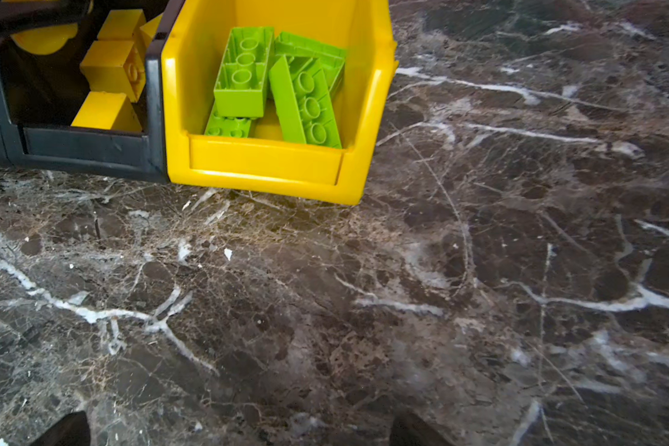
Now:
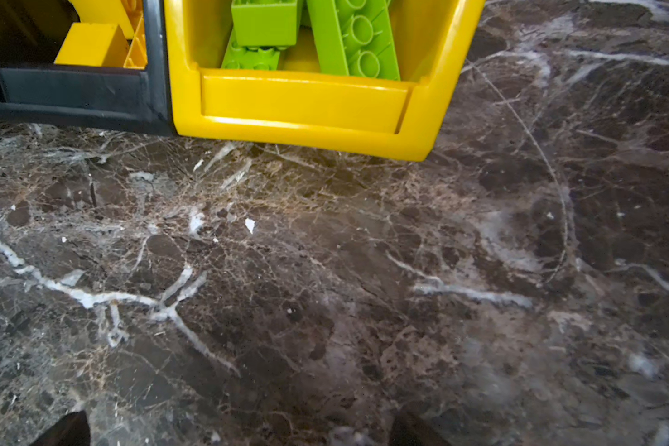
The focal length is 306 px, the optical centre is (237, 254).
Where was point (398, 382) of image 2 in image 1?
[343, 375]
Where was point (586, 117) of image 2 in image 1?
[480, 173]
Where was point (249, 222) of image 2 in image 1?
[227, 251]
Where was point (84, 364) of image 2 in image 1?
[88, 370]
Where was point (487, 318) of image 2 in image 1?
[409, 324]
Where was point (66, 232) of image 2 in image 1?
[73, 260]
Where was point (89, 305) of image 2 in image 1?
[92, 320]
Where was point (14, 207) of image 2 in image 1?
[27, 239]
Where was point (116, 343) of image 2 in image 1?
[115, 352]
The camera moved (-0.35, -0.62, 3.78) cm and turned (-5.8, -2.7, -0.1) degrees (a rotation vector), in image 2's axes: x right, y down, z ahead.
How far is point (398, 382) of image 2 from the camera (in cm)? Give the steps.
In image 1: (343, 375)
Lens distortion: small, but non-square pixels can throw off triangulation
Depth: about 13.1 cm
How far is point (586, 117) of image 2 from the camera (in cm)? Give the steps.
In image 1: (480, 173)
Lens distortion: small, but non-square pixels can throw off triangulation
Depth: about 15.6 cm
